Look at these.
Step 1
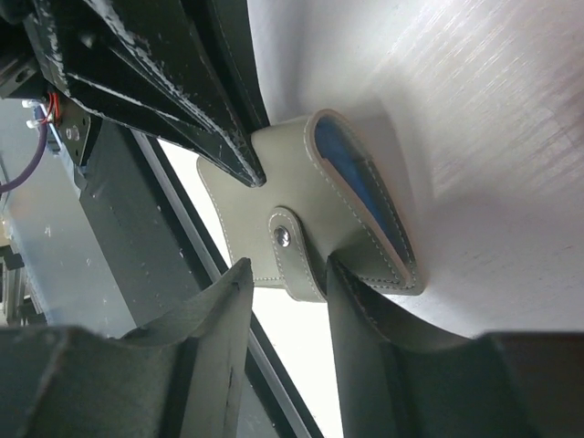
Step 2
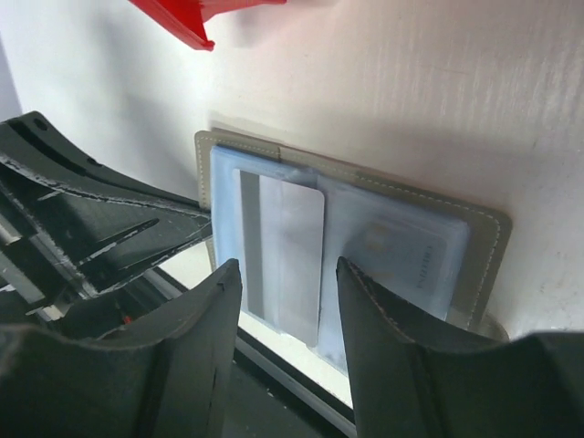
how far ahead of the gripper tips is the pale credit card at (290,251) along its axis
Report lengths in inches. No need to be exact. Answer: 1 inch
